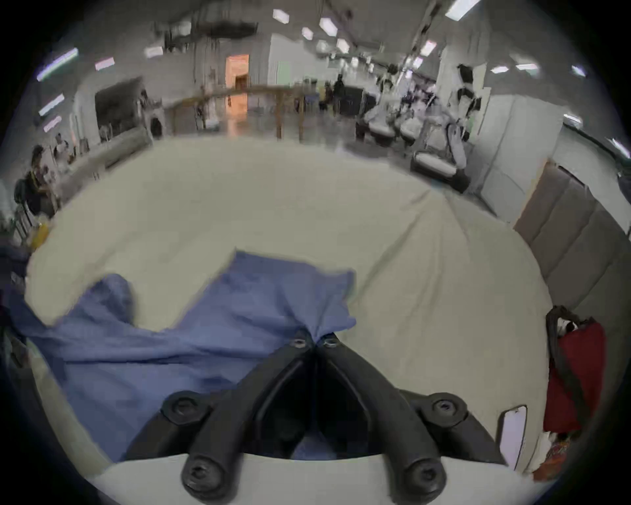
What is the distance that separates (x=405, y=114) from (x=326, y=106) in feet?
10.95

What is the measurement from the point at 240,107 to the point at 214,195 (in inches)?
300.43

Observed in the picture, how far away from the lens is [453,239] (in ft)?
1.13

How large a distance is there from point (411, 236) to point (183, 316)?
1.266 feet

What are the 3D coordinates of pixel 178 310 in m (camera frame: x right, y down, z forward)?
(-0.168, 0.071, 0.182)

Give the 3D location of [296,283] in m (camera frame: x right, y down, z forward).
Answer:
(-0.020, 0.031, 0.186)

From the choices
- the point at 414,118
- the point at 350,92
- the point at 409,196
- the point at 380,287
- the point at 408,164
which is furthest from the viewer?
the point at 350,92

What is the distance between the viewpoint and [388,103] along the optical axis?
2.29 meters

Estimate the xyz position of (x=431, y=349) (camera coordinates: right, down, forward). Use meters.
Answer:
(0.142, 0.118, 0.181)

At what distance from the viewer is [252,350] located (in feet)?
0.44

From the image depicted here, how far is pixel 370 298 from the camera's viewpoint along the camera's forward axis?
22.9 cm

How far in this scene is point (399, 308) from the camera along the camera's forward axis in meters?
0.22

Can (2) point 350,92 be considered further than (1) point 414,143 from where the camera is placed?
Yes

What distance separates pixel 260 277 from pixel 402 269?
20.6cm

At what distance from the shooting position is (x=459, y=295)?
23.9cm

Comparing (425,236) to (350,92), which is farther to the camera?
(350,92)

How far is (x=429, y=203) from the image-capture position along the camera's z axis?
45.7cm

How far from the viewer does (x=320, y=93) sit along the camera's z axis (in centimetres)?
451.6

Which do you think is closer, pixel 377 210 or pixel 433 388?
pixel 433 388

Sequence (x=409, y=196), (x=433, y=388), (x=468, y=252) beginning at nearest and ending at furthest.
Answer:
(x=433, y=388) < (x=468, y=252) < (x=409, y=196)

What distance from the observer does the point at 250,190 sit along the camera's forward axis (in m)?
0.39

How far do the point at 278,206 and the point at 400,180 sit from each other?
1.428ft

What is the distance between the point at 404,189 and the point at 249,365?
56.1cm
